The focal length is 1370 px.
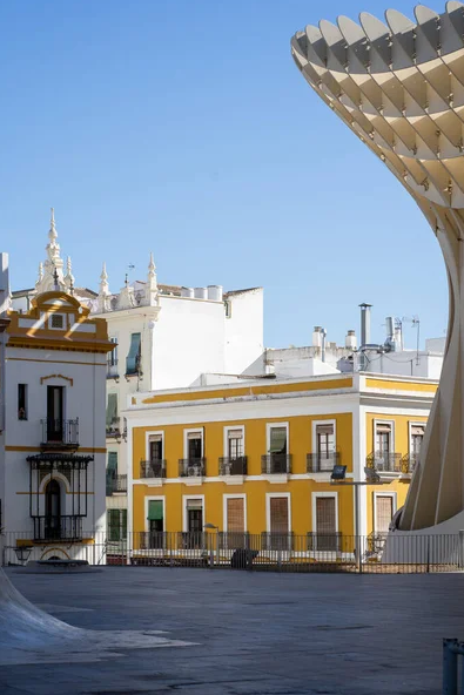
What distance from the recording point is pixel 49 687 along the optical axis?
1042 cm

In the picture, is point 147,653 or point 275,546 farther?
point 275,546

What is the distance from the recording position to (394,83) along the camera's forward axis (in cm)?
3443

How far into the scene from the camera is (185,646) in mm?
13479

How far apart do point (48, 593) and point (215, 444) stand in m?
36.9

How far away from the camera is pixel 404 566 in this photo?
110ft

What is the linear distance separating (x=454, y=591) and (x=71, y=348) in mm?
28231

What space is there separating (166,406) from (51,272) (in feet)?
32.0

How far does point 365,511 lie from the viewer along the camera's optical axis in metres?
54.0

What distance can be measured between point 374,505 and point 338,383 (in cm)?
505

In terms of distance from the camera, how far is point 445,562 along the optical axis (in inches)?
1363

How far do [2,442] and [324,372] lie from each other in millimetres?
26240

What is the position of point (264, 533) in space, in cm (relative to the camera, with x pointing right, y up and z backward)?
(134, -758, -5594)

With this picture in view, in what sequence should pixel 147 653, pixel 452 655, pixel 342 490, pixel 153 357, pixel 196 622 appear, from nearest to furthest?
pixel 452 655 < pixel 147 653 < pixel 196 622 < pixel 342 490 < pixel 153 357

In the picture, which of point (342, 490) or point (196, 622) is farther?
point (342, 490)

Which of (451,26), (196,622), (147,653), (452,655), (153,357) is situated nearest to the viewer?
(452,655)

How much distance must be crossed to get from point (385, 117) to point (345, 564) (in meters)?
11.5

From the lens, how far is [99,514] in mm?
49663

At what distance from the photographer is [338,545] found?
52.2 m

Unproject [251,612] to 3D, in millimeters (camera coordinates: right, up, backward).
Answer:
(265, -3515, -18237)

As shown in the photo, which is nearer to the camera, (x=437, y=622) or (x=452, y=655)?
(x=452, y=655)

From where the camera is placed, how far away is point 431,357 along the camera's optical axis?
2623 inches

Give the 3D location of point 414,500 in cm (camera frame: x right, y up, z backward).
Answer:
(493, -415, -3722)
